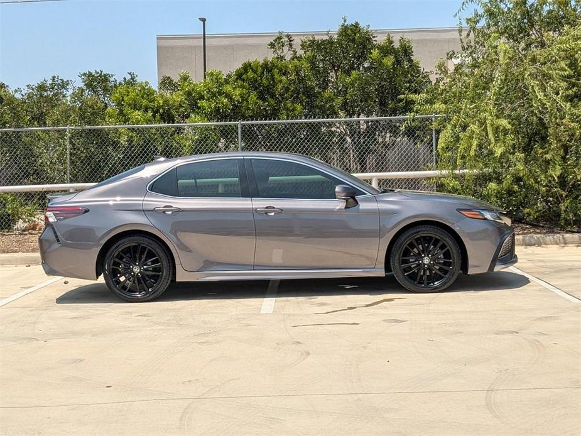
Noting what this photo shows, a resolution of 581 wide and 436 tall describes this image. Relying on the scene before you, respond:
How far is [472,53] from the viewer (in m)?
12.7

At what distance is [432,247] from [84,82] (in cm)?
2607

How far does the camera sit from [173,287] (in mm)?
8805

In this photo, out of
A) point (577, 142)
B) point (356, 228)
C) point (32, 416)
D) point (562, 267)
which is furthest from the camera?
point (577, 142)

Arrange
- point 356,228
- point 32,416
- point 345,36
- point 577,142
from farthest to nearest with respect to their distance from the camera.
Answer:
point 345,36 > point 577,142 > point 356,228 > point 32,416

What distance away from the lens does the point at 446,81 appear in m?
13.2

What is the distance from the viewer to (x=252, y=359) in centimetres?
571

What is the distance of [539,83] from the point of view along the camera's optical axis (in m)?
10.8

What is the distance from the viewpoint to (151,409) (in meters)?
4.70

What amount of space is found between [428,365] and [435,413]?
956mm

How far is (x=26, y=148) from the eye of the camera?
13.8 metres

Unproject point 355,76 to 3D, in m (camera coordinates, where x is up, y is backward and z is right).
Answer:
(3.62, -18.80, 1.68)

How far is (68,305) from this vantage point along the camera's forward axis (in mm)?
8039

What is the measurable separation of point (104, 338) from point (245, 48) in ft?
89.5

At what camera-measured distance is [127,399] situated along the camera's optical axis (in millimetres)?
4883

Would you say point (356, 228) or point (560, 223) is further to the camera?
point (560, 223)

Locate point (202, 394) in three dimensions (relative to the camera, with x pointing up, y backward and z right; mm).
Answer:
(-1193, -4938, -593)

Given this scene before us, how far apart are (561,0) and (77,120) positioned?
9440 millimetres

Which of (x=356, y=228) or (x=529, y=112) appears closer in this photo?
(x=356, y=228)

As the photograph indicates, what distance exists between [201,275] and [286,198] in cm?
122

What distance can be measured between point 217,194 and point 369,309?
2.06 metres

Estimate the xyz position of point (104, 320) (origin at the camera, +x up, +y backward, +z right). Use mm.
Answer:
(-1010, -7195, -1828)

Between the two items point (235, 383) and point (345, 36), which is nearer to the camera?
point (235, 383)
